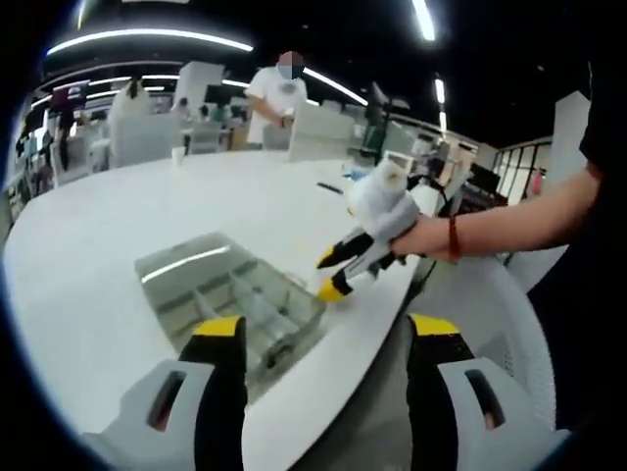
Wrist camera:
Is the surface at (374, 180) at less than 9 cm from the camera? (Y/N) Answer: N.
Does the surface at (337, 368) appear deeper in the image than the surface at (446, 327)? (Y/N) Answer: Y.
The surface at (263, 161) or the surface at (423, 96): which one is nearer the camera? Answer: The surface at (263, 161).
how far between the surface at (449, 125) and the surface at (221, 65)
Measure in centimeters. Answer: 608.6 cm.
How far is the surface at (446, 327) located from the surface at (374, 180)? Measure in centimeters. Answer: 16.1 cm.
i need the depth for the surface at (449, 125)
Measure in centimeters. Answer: 439.9 cm.
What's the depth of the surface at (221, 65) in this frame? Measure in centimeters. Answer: 343.1 cm.
